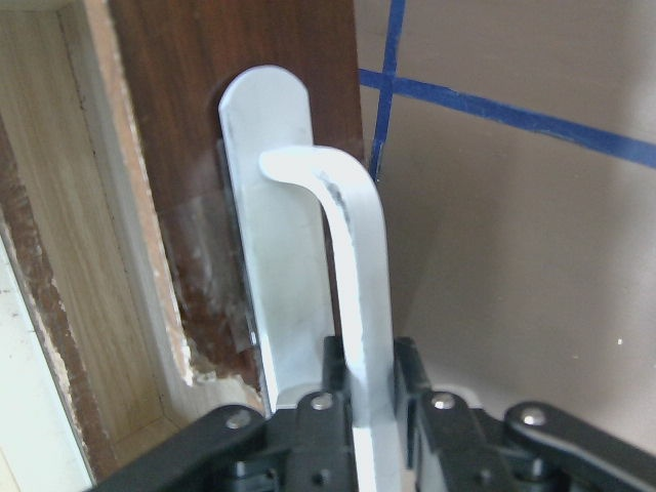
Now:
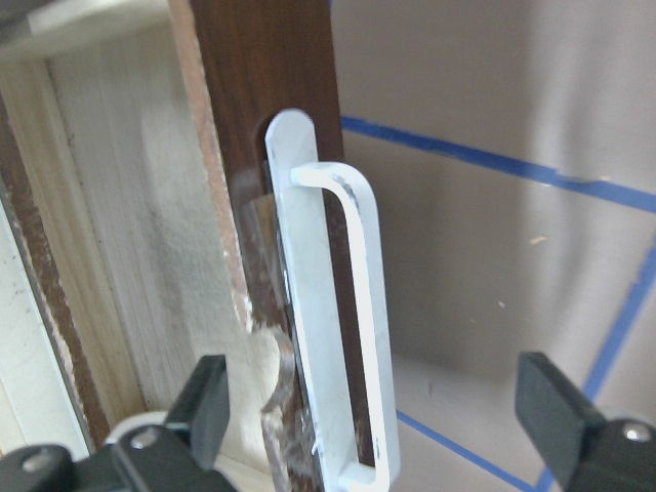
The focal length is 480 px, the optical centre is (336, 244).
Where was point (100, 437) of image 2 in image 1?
[104, 465]
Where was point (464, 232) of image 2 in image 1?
[574, 240]
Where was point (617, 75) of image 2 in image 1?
out of view
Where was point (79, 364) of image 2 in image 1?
[77, 381]
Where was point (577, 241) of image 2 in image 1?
out of view
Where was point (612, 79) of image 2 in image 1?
out of view
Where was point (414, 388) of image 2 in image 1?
hidden
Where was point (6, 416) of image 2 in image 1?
out of view
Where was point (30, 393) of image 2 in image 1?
[16, 414]
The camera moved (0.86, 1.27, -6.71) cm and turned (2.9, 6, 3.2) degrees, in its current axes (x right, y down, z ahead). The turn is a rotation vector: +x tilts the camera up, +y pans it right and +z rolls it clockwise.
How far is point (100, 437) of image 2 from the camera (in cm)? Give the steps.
Match in image 1: (104, 465)
Lens distortion: small
With the camera's turn undone = (104, 465) rotated by (-2.9, -6, -3.2) degrees = (46, 525)
Parallax in y = 525 − 437 = 88 px
Pixels from centre = 525 − 244 = 281 px
Depth = (focal length × move down − pixels from centre × move ahead) ÷ parallax = (480 × 1.27 − 281 × (-6.71)) ÷ 88 = (609.6 − (-1885.51)) ÷ 88 = 2495.11 ÷ 88 = 28.4 cm
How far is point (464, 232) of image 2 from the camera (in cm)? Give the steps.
Match in image 1: (574, 240)
Lens distortion: small
With the camera's turn undone = (574, 240) rotated by (-2.9, -6, -3.2) degrees = (514, 253)
Parallax in x = 514 − 464 = 50 px
Pixels from centre = 514 − 336 = 178 px
Depth = (focal length × move right − pixels from centre × move ahead) ÷ parallax = (480 × 0.86 − 178 × (-6.71)) ÷ 50 = (412.8 − (-1194.38)) ÷ 50 = 1607.18 ÷ 50 = 32.1 cm
